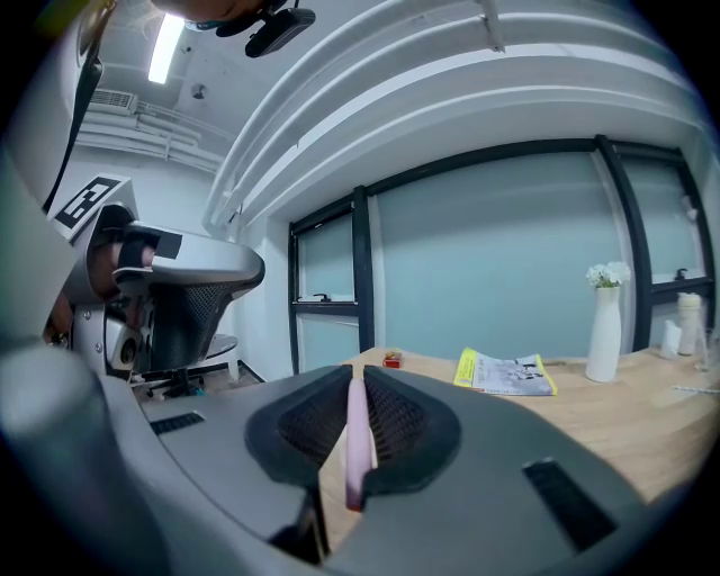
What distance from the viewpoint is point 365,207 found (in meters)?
1.099

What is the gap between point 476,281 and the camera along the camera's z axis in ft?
2.516

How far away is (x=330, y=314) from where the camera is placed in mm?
1274

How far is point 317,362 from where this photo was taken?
4.677 feet

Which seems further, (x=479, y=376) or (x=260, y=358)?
(x=260, y=358)

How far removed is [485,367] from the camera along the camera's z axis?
0.400m

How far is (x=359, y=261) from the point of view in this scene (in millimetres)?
1071

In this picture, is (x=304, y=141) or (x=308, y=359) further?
(x=308, y=359)

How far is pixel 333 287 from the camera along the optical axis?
1.330 metres

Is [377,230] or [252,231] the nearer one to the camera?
[377,230]

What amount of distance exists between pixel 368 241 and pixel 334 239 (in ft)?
1.165

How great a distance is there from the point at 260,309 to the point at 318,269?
0.676 m

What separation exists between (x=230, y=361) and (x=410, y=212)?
2.504 metres

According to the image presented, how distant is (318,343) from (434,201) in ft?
4.520

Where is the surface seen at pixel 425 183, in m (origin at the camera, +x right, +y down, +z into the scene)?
(0.385, -0.618, 0.920)

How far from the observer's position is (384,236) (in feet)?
3.561

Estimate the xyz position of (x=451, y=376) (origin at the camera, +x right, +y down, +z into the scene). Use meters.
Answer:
(0.251, 0.260, 0.416)

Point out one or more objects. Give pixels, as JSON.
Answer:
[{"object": "straw", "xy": [356, 444]}]
